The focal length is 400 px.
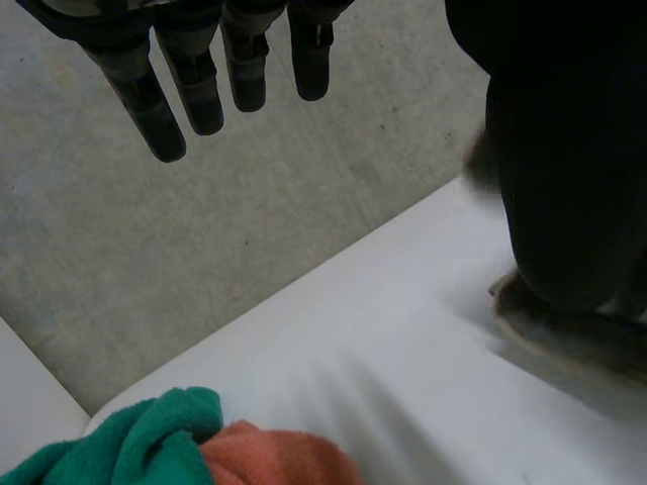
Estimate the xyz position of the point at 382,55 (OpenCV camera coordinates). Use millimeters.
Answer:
(100, -328, 679)

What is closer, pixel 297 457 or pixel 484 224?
pixel 297 457

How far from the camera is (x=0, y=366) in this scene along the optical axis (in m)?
0.52

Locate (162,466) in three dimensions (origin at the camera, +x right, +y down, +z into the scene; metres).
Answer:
(-0.104, 0.141, 0.251)

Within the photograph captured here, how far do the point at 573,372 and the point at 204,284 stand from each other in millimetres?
543

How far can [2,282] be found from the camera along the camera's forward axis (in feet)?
1.89

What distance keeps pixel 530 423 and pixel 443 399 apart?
6.0cm

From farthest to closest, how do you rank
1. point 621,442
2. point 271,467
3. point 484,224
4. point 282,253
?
point 282,253 → point 484,224 → point 271,467 → point 621,442

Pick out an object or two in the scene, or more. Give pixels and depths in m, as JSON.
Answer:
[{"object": "green towel", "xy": [152, 445], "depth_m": 0.271}]

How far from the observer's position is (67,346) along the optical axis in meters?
0.61

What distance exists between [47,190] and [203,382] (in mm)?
365

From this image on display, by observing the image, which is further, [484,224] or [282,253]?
[282,253]

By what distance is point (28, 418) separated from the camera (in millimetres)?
510

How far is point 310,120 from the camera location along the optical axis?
663 mm

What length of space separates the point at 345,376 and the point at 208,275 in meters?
0.37

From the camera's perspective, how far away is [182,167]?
620mm

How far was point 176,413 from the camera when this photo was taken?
0.30 metres

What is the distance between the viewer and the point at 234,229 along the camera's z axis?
2.151 ft
